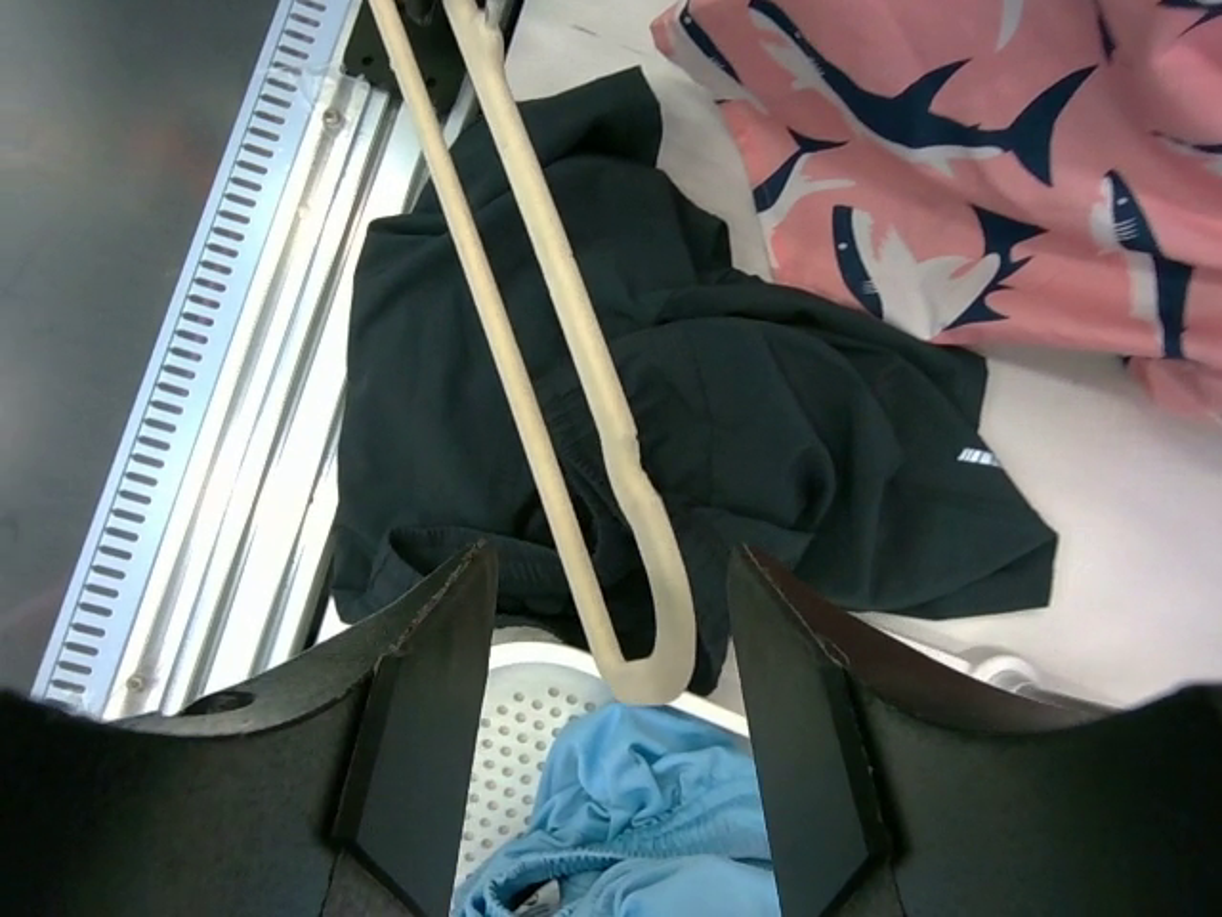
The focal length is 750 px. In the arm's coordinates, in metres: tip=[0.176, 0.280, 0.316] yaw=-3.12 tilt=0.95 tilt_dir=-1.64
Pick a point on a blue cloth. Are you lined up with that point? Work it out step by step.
Blue cloth: pixel (646, 822)
Going straight down, the gripper lands at: (584, 553)
Gap right in the image ≈ 0.050 m
Gap up in the image ≈ -0.154 m
Image right, in the arm's axes = (cos(yaw), sin(yaw)) = (cos(-3.12), sin(-3.12)) = (-1.000, -0.022)
Image up, in the arm's axes = (-sin(yaw), cos(yaw)) = (0.022, -1.000)
Move = gap right × image right + gap up × image up = 0.050 × (-1.000, -0.022) + (-0.154) × (0.022, -1.000) = (-0.053, 0.153) m
Target = tip + move = (0.176, 0.280) + (-0.053, 0.153) = (0.123, 0.433) m
Length of the move = √((-0.053)² + 0.153²) = 0.162 m
Lined up (within 0.02 m)? 0.162 ≥ 0.02, so no
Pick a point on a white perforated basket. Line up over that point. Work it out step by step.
White perforated basket: pixel (541, 682)
Going straight down, the gripper lands at: (584, 553)
Gap right in the image ≈ -0.006 m
Gap up in the image ≈ -0.086 m
Image right, in the arm's axes = (cos(yaw), sin(yaw)) = (cos(-3.12), sin(-3.12)) = (-1.000, -0.022)
Image up, in the arm's axes = (-sin(yaw), cos(yaw)) = (0.022, -1.000)
Move = gap right × image right + gap up × image up = -0.006 × (-1.000, -0.022) + (-0.086) × (0.022, -1.000) = (0.004, 0.086) m
Target = tip + move = (0.176, 0.280) + (0.004, 0.086) = (0.180, 0.366) m
Length of the move = √(0.004² + 0.086²) = 0.086 m
Lined up before moving (within 0.02 m)? 0.086 ≥ 0.02, so no
